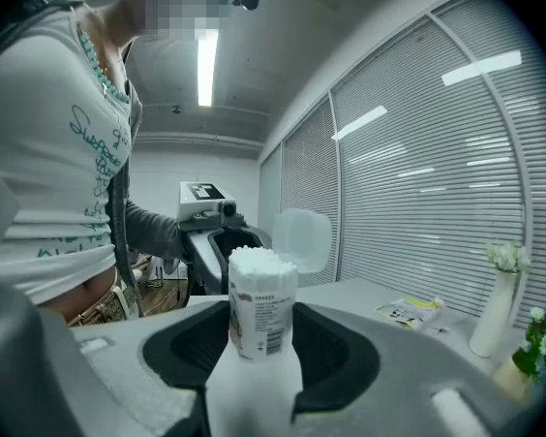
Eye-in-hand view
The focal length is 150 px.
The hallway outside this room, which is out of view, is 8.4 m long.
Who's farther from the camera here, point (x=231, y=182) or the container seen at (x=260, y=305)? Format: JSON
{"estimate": "point (x=231, y=182)"}

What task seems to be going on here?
A gripper seems to be picking up or placing a labelled, cup-shaped item at a white table.

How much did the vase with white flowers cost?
The photo can't show what the vase cost, so I can't tell.

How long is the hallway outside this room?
The hallway is 8.4 m long.

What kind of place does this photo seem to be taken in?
An office-like room with window blinds

